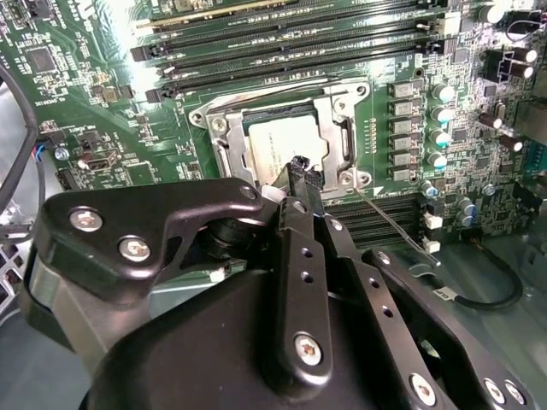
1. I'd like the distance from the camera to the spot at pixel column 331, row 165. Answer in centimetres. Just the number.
20.2
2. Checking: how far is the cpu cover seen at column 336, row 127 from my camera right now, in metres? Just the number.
0.191
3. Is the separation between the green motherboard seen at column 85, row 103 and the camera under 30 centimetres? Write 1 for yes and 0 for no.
1
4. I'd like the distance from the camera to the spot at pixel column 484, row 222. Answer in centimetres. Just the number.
23.4
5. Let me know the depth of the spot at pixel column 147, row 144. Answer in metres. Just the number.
0.203
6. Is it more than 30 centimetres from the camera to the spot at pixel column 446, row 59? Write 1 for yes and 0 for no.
0
